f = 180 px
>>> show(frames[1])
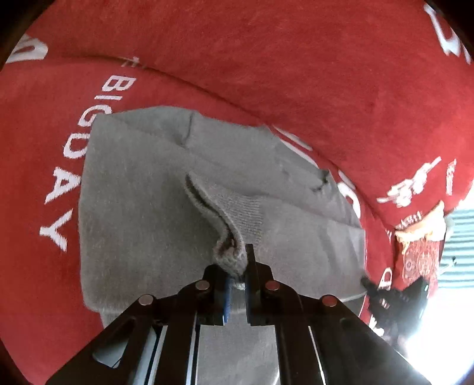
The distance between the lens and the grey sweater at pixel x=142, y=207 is 0.129 metres.
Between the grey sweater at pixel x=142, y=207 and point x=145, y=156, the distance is 0.044 metres.
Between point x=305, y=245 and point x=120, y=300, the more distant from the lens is point x=305, y=245.
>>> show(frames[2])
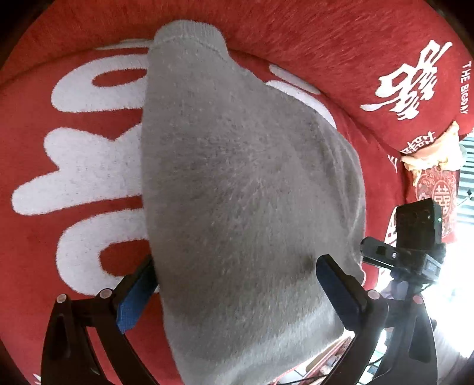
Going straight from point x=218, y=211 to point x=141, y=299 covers 0.070 metres.
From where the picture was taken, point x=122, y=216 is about 0.116 metres away.
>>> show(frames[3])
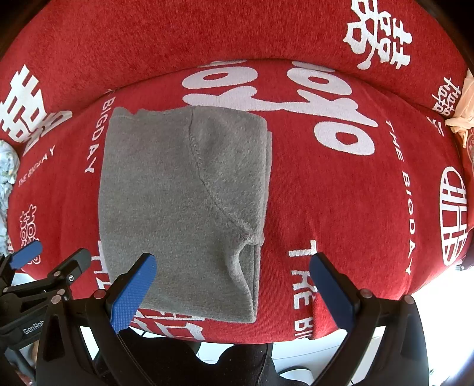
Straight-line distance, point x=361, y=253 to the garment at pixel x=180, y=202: 0.254 metres.
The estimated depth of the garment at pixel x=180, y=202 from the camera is 0.191 metres.
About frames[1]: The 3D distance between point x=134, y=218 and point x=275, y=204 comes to 0.145 metres.
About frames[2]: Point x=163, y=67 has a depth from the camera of 0.110 metres.
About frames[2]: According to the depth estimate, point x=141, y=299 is 0.077 metres from the camera.
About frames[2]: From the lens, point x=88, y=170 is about 0.104 metres away.
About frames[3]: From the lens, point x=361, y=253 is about 0.210 metres away.
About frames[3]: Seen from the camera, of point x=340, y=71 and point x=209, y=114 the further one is point x=340, y=71.
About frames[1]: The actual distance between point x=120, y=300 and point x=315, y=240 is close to 0.234 metres.
